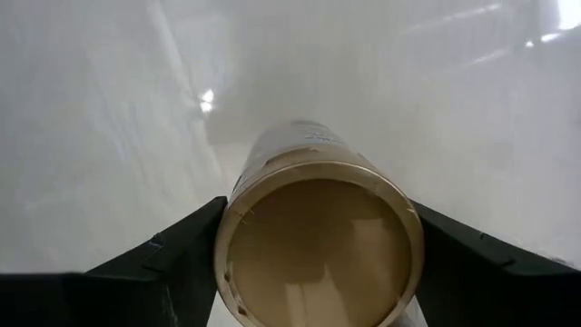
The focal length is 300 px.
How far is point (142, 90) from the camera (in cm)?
25.8
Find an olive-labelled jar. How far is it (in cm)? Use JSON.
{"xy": [320, 249], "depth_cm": 8.4}
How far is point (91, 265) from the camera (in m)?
0.288
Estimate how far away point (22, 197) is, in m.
0.268
